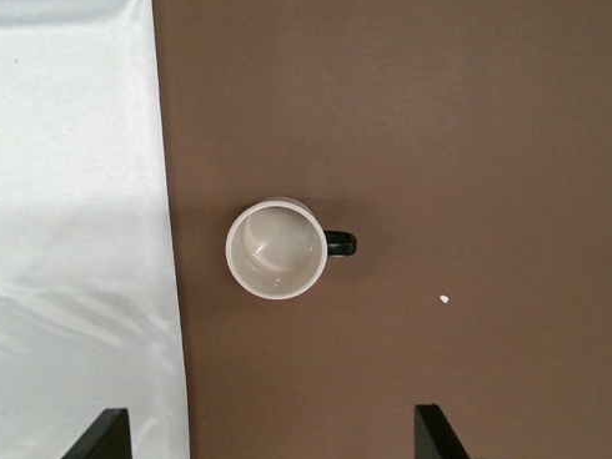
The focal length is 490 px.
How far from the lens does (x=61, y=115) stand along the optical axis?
1.680 feet

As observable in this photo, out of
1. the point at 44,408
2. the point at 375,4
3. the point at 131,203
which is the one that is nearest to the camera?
the point at 375,4

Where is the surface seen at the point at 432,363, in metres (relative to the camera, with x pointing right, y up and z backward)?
(0.148, -0.157, -0.561)

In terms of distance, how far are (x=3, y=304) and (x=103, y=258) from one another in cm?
13.1

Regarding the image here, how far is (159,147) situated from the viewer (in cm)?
51.8

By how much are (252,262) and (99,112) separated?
228 millimetres

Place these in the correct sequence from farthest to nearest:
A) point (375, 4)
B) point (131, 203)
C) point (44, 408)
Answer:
point (44, 408) → point (131, 203) → point (375, 4)

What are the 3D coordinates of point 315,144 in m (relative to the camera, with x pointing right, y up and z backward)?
(0.010, 0.091, -0.520)

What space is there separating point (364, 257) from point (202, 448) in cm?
30.4

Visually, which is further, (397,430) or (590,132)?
(397,430)

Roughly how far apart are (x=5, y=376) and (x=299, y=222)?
15.41 inches

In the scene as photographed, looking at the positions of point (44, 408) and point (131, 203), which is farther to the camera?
point (44, 408)

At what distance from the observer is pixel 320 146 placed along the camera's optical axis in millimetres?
520

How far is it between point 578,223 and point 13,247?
2.070 ft

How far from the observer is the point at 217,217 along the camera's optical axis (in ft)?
1.748

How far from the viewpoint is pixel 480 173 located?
20.63 inches

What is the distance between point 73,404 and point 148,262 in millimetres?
201

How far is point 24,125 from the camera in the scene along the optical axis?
0.514 meters

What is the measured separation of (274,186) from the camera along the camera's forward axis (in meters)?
0.527

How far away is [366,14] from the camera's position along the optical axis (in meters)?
0.497

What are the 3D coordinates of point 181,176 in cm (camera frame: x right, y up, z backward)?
(-13.5, 5.7, -52.5)

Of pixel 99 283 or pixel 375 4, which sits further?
pixel 99 283

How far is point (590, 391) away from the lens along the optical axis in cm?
56.6
